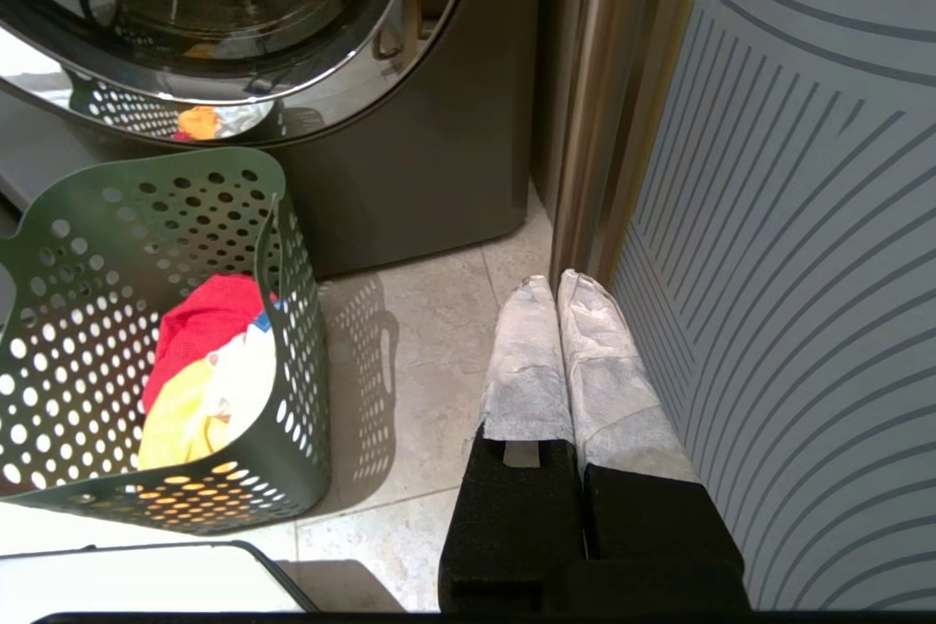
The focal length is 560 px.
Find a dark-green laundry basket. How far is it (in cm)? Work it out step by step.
Position in the image: (81, 286)
Endpoints: (141, 159), (141, 525)
Span in pixels = 525 − 159 = 366 px
Actual span ≈ 39.9 cm
Depth = focal length × actual span / span in pixels = 560 × 39.9 / 366 = 61.0 cm
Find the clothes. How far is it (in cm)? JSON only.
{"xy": [204, 363], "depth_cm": 71.6}
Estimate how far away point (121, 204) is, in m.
0.663
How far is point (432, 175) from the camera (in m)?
0.781
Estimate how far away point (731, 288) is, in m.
0.303
